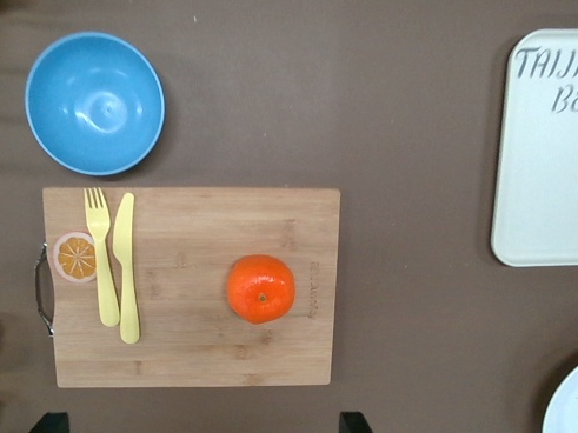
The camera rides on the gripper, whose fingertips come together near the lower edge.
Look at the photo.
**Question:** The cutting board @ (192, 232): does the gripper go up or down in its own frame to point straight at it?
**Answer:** In the gripper's own frame, the vertical direction toward the cutting board @ (192, 232) is up.

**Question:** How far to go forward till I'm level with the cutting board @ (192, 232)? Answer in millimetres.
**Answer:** Looks like 358 millimetres.

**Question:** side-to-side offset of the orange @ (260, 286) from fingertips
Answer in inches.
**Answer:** 1.5 inches right to line up with the orange @ (260, 286).

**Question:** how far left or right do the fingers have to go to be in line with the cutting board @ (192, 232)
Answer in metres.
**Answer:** Around 0.038 metres left.

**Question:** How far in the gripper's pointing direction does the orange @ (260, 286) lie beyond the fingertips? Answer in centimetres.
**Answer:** 31.1 centimetres forward.

